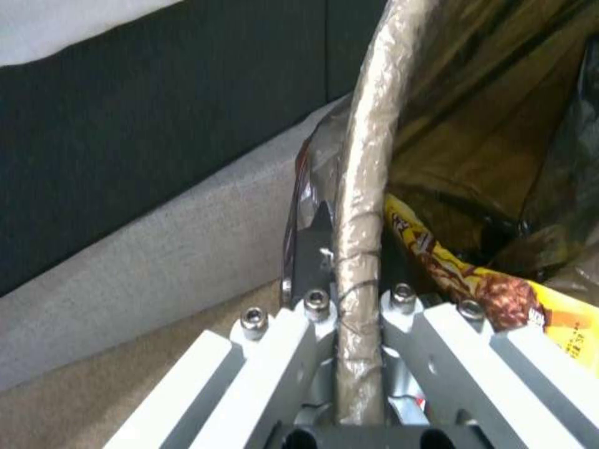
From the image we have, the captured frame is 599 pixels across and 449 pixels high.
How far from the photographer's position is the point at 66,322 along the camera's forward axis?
371 millimetres

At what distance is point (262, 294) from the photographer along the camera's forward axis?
0.477m

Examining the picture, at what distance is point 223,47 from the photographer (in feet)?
0.909

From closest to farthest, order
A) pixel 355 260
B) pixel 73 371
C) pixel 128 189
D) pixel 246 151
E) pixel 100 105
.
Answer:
pixel 355 260 < pixel 100 105 < pixel 128 189 < pixel 246 151 < pixel 73 371

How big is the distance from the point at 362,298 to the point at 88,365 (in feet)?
1.560

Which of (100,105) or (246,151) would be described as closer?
(100,105)

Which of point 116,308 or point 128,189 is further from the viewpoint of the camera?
point 116,308

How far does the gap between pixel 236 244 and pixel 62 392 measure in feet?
0.931

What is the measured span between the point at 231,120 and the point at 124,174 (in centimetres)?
11.1

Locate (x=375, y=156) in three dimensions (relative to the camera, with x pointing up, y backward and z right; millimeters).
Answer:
(18, -103, 26)

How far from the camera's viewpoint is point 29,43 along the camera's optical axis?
0.135 m

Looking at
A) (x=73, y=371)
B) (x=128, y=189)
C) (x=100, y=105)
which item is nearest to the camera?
(x=100, y=105)

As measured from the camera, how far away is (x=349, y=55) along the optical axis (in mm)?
372

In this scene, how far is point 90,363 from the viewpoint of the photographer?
42.8 centimetres

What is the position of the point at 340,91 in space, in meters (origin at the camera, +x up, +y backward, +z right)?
(0.133, -0.397, 0.056)

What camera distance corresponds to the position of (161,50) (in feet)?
0.814

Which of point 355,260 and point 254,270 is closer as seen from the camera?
point 355,260

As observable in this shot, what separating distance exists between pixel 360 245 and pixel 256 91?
0.843 feet

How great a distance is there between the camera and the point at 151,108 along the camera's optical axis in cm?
26.7

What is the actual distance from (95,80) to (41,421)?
14.46 inches

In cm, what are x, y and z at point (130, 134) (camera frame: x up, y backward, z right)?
(6.2, -26.8, -15.0)

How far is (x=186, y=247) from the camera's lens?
373 mm

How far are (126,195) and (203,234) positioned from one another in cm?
9.6
